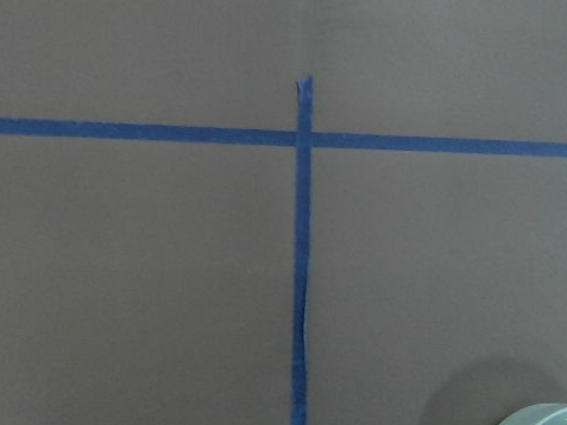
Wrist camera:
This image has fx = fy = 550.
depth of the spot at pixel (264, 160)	338 mm
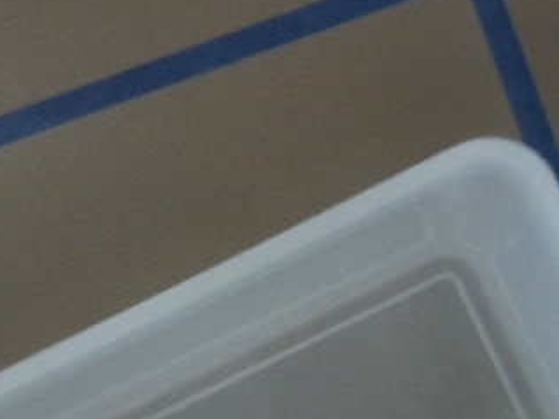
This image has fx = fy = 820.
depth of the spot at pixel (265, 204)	269 mm
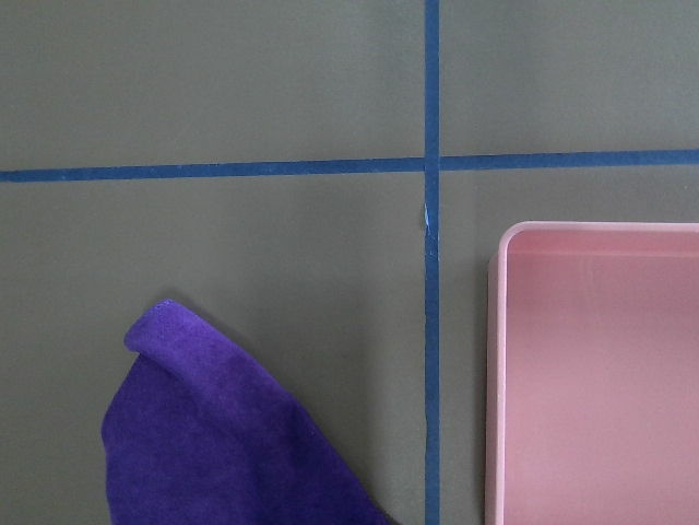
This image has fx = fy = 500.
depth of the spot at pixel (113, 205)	395 mm
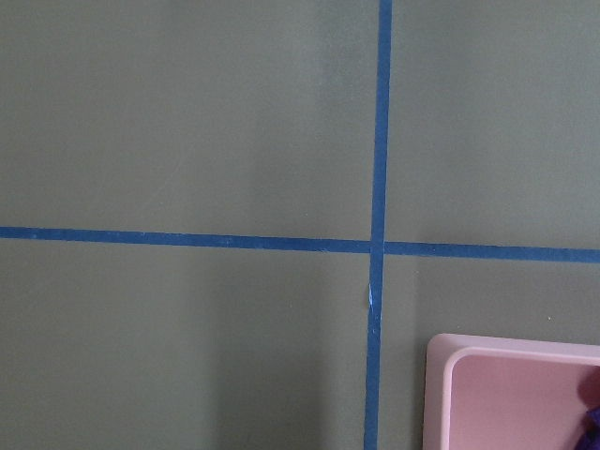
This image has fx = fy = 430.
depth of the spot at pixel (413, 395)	326 mm
